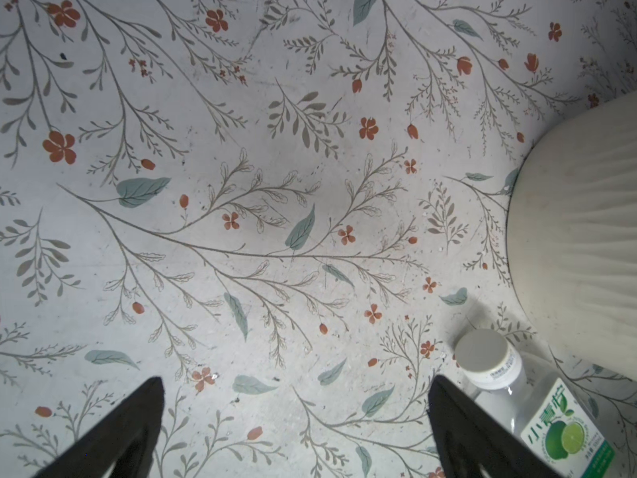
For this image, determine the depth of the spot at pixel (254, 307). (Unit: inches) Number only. 7.4
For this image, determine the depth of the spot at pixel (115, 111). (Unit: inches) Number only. 6.3
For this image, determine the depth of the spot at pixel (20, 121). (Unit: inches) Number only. 5.7
